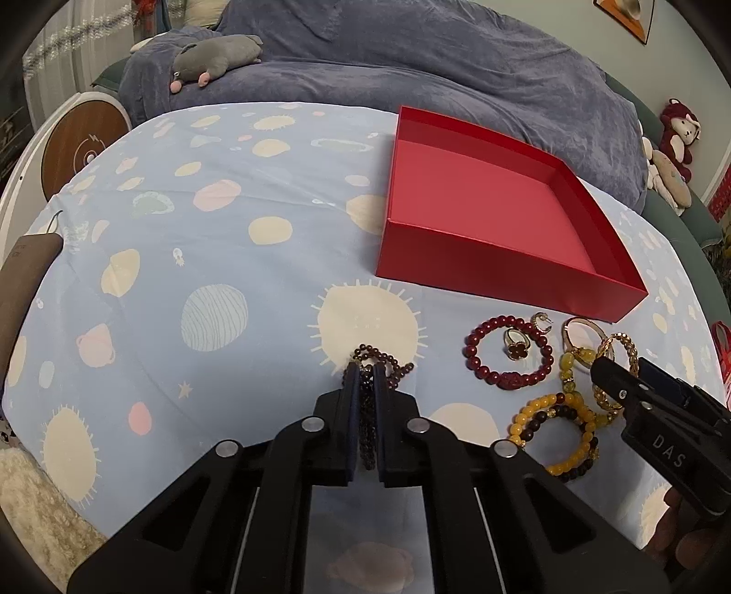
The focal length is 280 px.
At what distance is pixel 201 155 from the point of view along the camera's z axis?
0.866ft

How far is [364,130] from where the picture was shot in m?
0.332

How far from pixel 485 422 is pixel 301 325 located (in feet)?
0.391

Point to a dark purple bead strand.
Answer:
(383,361)

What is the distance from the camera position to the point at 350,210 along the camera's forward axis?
222mm

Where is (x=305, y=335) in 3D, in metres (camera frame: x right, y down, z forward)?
(-0.034, 0.021, 0.155)

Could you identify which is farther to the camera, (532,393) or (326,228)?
(326,228)

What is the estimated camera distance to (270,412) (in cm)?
12.7

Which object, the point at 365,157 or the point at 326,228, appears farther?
the point at 365,157

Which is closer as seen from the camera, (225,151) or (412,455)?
(412,455)

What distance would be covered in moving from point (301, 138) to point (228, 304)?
245mm

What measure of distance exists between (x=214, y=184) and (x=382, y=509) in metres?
0.287

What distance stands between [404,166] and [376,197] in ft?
0.234

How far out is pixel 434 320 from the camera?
171 millimetres

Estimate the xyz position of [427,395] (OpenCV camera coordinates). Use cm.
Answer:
(3.3, 5.3, 14.3)

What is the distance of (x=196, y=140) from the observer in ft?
0.947

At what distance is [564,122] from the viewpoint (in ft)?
2.573

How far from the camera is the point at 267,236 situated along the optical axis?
19.5cm

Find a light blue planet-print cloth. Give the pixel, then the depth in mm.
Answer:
(205,274), 169 mm

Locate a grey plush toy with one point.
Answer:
[214, 59]
